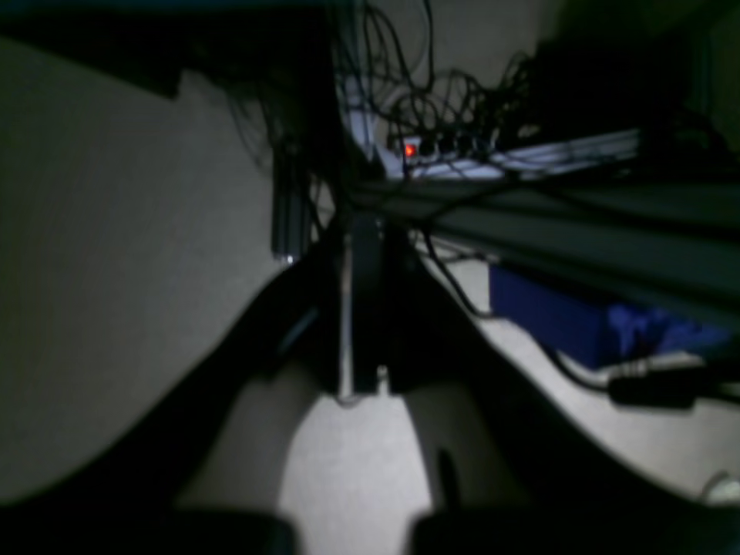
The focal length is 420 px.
[request] Looking at this photo, what's the depth of the spot at <6, 228>? Use a full sentence.
[reply] From the lens, the spot at <6, 228> is about 78.3 centimeters away.
[request] Depth estimate for the floor @ <56, 308>, please. Use a full sentence.
[reply] The floor @ <56, 308> has a depth from the camera of 82.9 centimeters.
[request] Relative to the camera, is the spot at <334, 526> nearer than the spot at <19, 237>?
[reply] No.
[request] Depth comparison between the spot at <264, 216> and the spot at <385, 485>: which is farther? Use a full sentence.
[reply] Ranking the spot at <264, 216> and the spot at <385, 485> by depth, the farther comes out as the spot at <385, 485>.
[request] How much distance separates the camera from the spot at <196, 300>? Use a full sentence.
[reply] The spot at <196, 300> sits 89.1 centimeters from the camera.
[request] How far into the scene is the spot at <390, 97>, counting from the camera? Use a full sentence.
[reply] The distance from the camera to the spot at <390, 97> is 87.5 centimeters.
